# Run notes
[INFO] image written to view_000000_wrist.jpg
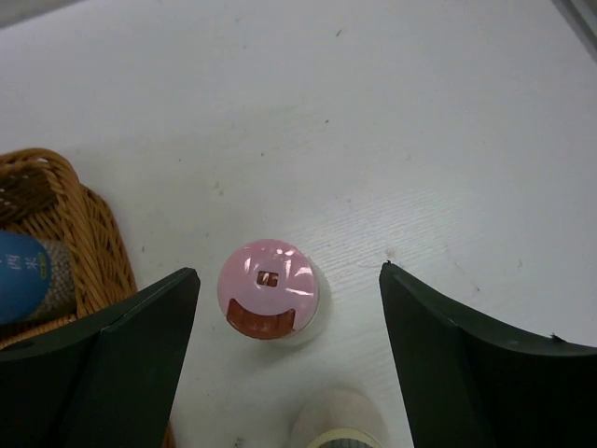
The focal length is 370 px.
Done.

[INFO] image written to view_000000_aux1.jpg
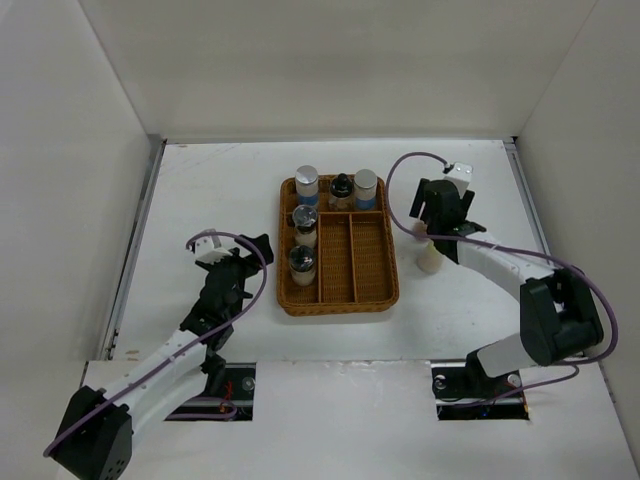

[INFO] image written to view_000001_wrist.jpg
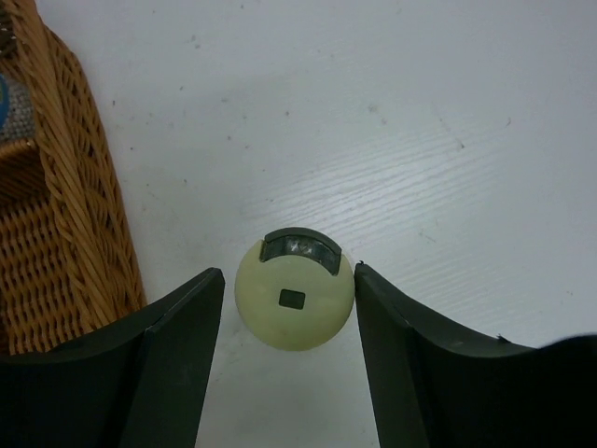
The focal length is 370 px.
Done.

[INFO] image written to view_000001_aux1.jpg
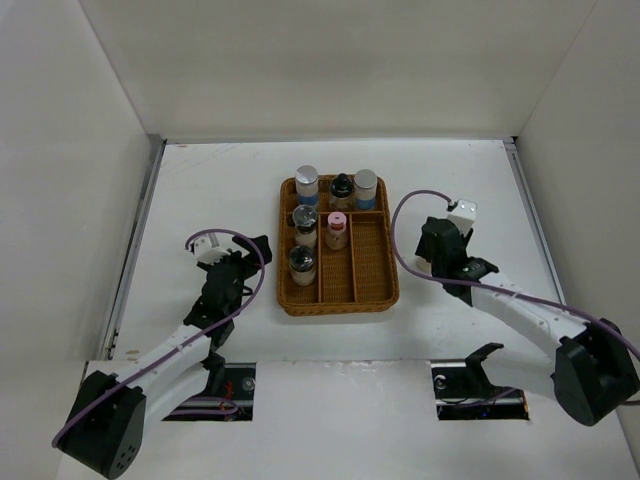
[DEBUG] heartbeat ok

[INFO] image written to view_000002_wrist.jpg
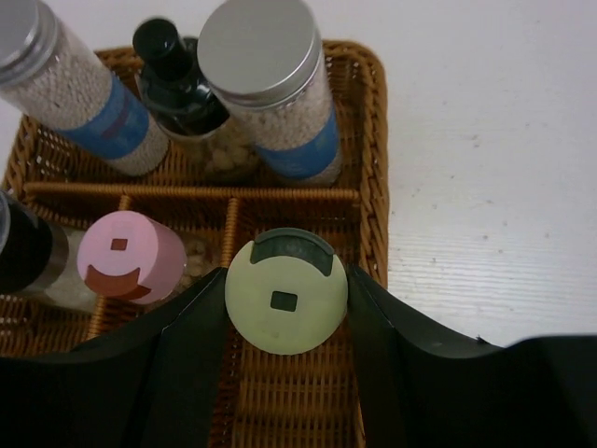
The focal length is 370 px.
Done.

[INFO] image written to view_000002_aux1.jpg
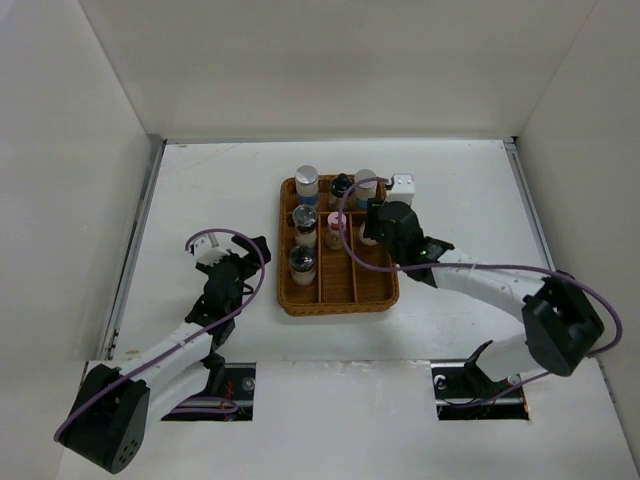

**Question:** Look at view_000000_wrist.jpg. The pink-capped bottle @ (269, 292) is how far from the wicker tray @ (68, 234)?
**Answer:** About 14.9 cm.

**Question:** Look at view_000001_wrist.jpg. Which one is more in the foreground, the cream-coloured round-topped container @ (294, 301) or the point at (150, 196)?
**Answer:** The cream-coloured round-topped container @ (294, 301).

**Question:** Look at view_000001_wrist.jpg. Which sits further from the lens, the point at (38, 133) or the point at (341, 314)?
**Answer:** The point at (38, 133).

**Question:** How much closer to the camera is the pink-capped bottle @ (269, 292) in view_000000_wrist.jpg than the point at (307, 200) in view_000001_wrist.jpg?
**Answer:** 8.5 cm.

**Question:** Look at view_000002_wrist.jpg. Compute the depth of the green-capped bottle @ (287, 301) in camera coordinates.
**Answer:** About 12.2 cm.

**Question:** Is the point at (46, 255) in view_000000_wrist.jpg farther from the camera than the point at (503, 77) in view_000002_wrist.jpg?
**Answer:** No.

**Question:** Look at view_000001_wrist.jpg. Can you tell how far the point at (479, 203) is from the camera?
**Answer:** About 24.7 cm.

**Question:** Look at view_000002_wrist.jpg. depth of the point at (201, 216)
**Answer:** About 29.7 cm.

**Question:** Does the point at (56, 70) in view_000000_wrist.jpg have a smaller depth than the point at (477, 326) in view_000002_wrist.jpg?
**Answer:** No.

